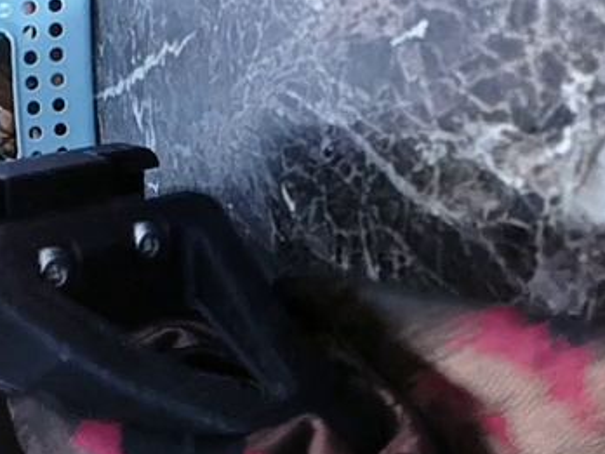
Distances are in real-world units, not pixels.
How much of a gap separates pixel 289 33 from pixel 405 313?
0.194 ft

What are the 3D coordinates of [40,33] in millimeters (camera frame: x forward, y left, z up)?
(314, 153, 113)

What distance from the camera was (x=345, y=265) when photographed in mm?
105

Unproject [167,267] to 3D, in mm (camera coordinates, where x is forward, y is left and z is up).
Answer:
(119, 27, -8)

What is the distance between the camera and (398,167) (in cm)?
8.6

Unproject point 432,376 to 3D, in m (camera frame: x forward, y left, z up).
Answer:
(0.078, -0.018, -0.020)

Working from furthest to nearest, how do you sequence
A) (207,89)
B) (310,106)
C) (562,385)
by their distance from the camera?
(207,89)
(310,106)
(562,385)

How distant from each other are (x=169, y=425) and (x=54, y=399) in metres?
0.02

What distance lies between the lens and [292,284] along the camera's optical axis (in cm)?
12.3

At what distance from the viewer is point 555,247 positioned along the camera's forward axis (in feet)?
0.20

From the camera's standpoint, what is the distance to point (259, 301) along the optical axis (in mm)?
105

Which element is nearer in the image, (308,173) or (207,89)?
(308,173)

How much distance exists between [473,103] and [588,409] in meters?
0.04

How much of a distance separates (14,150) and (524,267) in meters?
0.34

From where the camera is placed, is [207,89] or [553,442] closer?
[553,442]

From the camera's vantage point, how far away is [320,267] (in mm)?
113

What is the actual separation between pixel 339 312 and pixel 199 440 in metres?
0.04

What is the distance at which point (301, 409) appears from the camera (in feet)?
0.26

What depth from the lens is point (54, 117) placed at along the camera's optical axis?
13.05 inches

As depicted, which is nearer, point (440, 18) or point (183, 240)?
point (440, 18)

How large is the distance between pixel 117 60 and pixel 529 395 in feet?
0.85

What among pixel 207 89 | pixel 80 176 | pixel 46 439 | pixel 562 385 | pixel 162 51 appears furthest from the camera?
pixel 162 51

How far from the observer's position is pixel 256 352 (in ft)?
0.31
